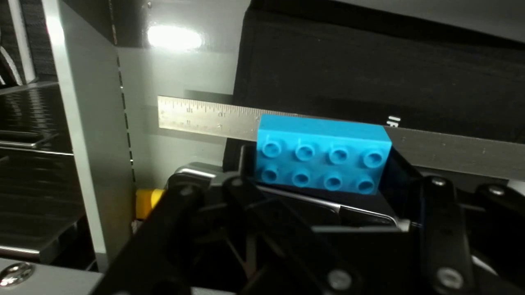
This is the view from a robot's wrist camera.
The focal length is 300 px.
The physical width of the blue block comes out to 3.7 cm.
Tip to tip, the blue block measures about 6.3 cm.
